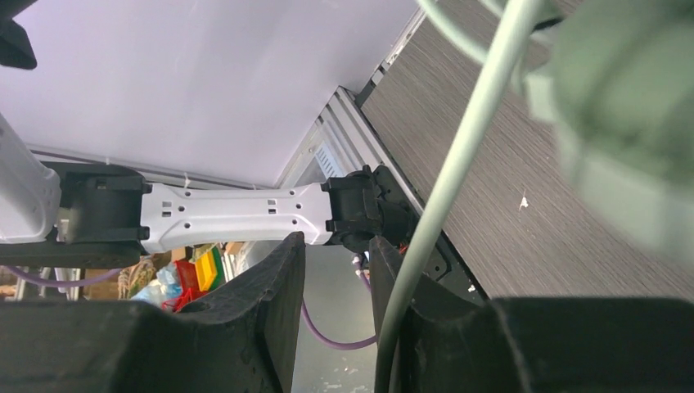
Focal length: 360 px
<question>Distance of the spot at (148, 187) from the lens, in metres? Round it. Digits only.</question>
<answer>0.34</answer>
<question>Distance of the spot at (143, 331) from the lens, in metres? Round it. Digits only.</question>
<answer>0.03</answer>
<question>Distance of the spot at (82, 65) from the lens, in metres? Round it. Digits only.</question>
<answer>0.50</answer>
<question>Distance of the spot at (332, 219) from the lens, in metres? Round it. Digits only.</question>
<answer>0.41</answer>
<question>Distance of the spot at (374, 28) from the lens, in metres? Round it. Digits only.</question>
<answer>0.62</answer>
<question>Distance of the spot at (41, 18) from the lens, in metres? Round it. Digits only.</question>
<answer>0.44</answer>
